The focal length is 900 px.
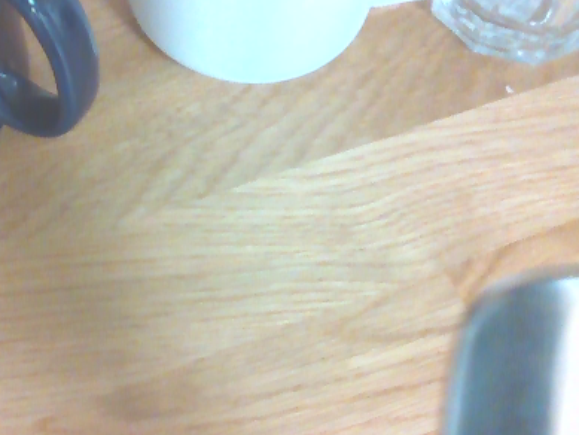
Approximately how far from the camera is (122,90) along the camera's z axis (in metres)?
0.30

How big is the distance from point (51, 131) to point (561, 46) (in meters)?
0.18

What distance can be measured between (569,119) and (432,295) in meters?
0.09

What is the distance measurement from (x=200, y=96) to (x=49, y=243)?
7.4cm

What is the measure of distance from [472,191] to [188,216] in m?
0.09

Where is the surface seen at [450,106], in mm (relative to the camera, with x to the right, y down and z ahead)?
(55, -38, 315)

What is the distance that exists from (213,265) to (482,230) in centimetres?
8.7

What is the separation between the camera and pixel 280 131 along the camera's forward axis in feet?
0.98

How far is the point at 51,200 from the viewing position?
0.28 meters

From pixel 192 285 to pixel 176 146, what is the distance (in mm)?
51

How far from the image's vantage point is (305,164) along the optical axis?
0.29 metres

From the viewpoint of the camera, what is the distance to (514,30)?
32.2 cm

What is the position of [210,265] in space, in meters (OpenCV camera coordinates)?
(-0.024, 0.015, 0.270)

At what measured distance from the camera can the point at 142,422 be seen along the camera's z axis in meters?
0.24

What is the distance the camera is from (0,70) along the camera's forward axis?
269mm

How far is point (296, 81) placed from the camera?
31.3 cm

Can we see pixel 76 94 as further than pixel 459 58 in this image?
No

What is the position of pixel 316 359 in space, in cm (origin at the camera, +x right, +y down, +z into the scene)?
(0.8, 4.1, 25.8)

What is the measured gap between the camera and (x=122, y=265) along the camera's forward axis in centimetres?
26.6
